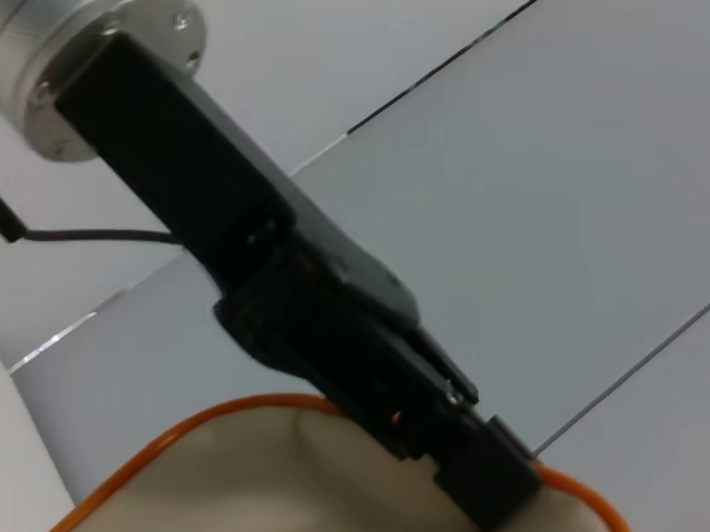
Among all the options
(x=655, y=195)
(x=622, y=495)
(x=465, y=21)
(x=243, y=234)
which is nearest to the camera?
(x=243, y=234)

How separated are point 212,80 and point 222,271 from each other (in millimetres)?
622

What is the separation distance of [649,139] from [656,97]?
5.4 centimetres

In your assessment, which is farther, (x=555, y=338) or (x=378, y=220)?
(x=378, y=220)

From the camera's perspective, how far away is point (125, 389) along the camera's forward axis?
2.411ft

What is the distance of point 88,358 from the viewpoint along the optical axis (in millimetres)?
776

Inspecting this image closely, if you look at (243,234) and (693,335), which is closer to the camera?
(243,234)

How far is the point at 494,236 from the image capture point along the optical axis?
0.698 metres

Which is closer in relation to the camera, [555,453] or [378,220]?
[555,453]

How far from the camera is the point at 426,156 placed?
2.597 ft

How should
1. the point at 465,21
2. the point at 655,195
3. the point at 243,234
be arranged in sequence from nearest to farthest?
the point at 243,234
the point at 655,195
the point at 465,21

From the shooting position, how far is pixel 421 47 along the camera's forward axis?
855mm

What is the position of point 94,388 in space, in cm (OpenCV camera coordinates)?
(-22.2, 10.5, 74.8)

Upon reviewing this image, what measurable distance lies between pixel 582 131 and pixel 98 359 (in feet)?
1.537

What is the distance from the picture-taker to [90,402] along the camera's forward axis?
0.739m

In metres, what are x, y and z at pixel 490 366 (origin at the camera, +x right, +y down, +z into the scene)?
(0.098, 0.073, 0.614)

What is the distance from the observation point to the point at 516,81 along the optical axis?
2.691 feet

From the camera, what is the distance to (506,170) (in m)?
0.745

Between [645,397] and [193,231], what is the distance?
17.95 inches

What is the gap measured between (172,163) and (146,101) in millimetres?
14

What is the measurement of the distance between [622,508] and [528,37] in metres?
0.508

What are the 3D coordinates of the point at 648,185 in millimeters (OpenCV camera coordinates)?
(234, -65, 679)

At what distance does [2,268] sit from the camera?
75.4 cm
